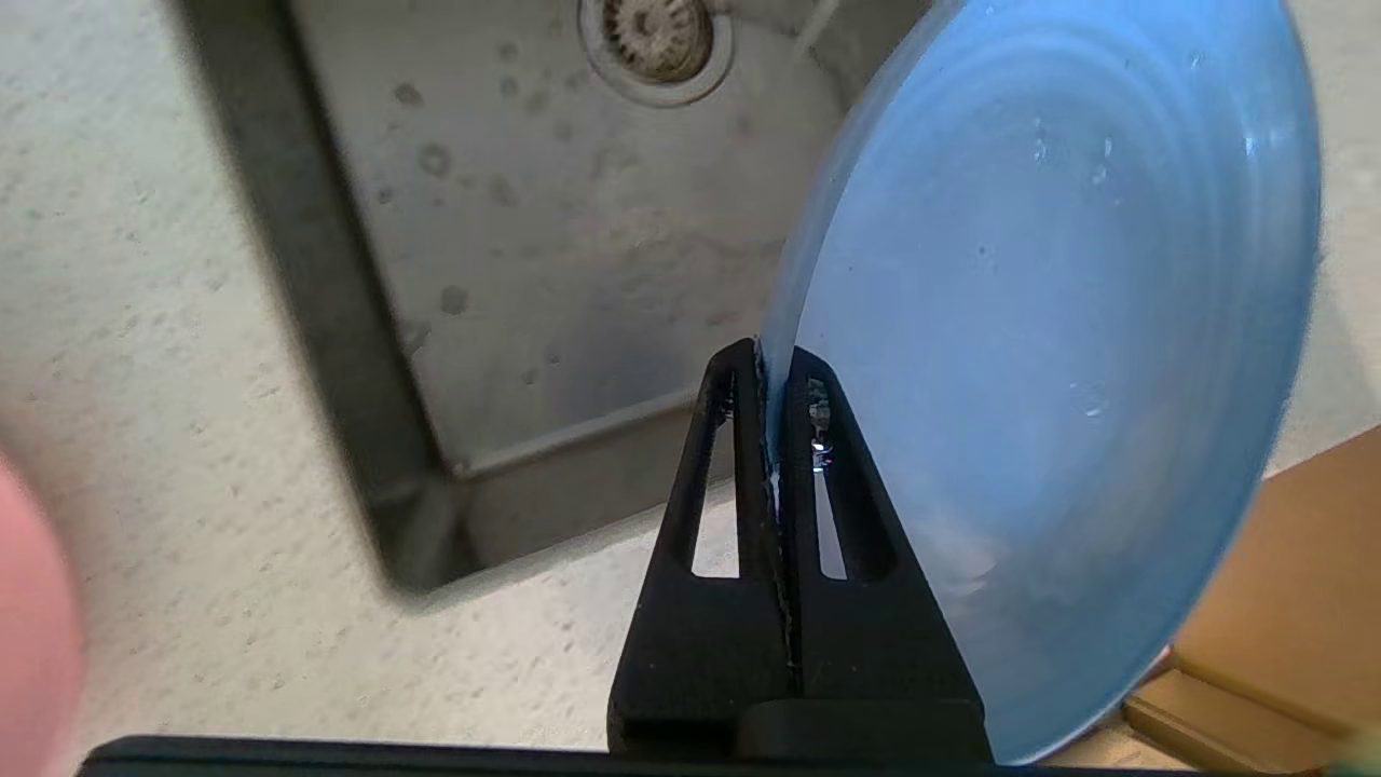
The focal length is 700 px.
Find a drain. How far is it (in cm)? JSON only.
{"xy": [659, 41], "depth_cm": 50.9}
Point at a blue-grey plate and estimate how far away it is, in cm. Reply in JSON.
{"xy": [1048, 276], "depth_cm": 19.3}
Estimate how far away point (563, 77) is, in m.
0.492
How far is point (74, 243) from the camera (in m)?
0.237
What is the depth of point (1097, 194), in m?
0.193
